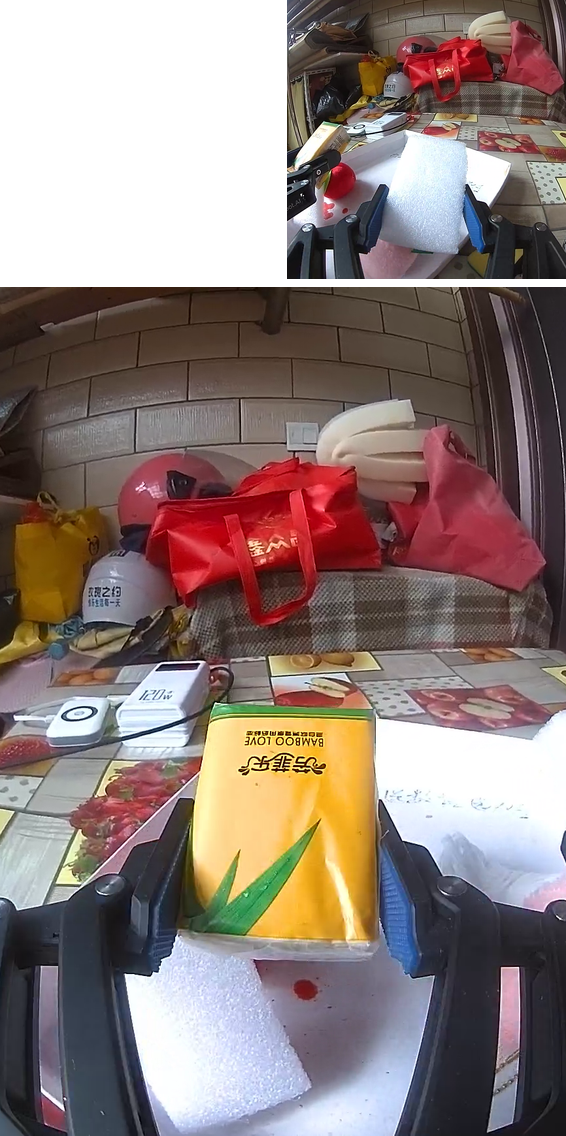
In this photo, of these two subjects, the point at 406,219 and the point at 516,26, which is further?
the point at 516,26

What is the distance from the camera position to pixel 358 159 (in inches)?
11.53

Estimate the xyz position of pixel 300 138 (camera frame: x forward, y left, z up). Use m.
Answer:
(0.721, 0.745, 0.014)

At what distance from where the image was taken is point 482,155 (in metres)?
0.244

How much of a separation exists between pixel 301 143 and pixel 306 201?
91.9cm

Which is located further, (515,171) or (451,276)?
(515,171)

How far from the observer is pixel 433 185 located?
111 mm

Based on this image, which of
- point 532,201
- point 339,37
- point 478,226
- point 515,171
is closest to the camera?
point 478,226

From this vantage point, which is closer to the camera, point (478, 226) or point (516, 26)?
point (478, 226)

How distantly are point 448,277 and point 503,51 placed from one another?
2.864 ft

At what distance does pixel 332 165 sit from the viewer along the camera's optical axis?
0.141 meters

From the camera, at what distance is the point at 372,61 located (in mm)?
836

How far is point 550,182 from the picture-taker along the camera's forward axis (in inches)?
8.47

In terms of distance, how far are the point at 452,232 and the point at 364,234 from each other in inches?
2.20

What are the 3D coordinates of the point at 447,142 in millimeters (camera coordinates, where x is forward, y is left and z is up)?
(135, -18, -3)

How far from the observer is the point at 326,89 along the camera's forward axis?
0.892 meters

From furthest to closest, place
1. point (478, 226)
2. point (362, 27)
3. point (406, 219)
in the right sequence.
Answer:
1. point (362, 27)
2. point (406, 219)
3. point (478, 226)

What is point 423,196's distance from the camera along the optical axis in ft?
0.347

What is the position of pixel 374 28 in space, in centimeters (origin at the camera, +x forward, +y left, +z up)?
(95.3, 39.5, 85.4)

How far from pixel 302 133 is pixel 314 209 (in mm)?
1041

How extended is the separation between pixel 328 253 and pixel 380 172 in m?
0.176

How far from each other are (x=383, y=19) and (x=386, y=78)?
546 mm

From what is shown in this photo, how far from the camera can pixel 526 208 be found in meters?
0.178
